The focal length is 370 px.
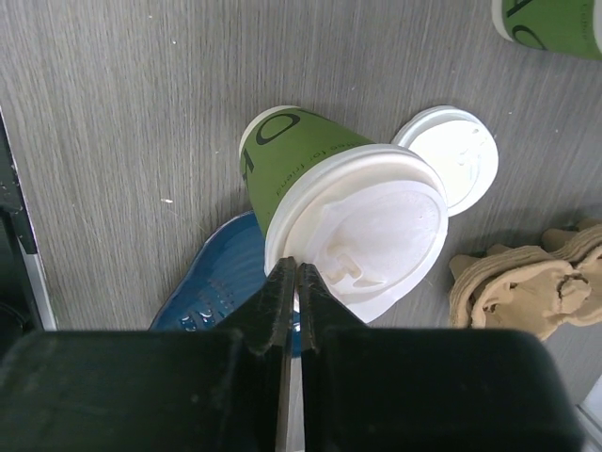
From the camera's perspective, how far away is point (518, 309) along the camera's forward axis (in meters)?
0.368

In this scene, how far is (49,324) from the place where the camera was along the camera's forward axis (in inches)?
12.12

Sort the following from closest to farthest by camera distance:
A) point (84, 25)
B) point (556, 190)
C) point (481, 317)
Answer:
point (84, 25) → point (481, 317) → point (556, 190)

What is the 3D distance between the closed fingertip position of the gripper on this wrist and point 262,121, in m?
0.114

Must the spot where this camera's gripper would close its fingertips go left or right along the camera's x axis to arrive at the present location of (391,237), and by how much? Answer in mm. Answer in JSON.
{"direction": "right", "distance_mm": 41}

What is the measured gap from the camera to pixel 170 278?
313 mm

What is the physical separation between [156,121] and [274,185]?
0.137m

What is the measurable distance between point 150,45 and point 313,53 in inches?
4.21

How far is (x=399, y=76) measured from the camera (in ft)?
0.907

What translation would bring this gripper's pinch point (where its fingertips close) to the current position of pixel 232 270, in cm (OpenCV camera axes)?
(-5.4, 1.9, 15.4)

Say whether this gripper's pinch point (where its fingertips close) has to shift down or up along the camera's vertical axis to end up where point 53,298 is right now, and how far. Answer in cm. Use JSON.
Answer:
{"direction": "down", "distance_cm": 4.1}

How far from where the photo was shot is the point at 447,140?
27.8 centimetres

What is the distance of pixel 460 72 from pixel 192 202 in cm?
23.3

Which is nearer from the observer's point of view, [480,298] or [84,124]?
[84,124]

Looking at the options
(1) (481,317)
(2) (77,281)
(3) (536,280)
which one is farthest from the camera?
(3) (536,280)

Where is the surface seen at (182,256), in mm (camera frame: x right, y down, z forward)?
(-100, 26, 306)

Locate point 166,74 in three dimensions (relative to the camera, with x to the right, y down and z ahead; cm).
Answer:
(-9.0, -9.9, 24.1)

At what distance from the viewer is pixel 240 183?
0.288 metres

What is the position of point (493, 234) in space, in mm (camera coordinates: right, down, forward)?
(194, 9, 372)

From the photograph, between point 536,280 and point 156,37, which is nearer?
point 156,37

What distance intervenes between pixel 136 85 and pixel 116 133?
0.118 ft

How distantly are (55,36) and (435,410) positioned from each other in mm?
278

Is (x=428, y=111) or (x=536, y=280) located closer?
(x=428, y=111)

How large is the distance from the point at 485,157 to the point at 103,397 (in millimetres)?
311

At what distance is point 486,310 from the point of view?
372 mm

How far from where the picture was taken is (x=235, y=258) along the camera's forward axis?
0.962 ft

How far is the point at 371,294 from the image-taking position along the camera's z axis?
0.173 metres
